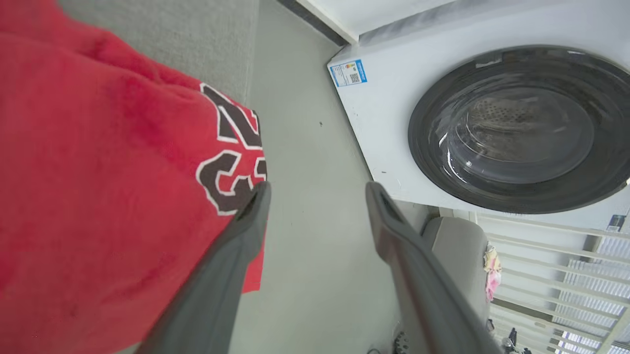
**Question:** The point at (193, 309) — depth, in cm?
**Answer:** 5.6 centimeters.

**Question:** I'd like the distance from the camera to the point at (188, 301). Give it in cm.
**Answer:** 5.8 centimeters.

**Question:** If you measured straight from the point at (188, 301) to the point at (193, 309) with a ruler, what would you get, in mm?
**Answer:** 3 millimeters.

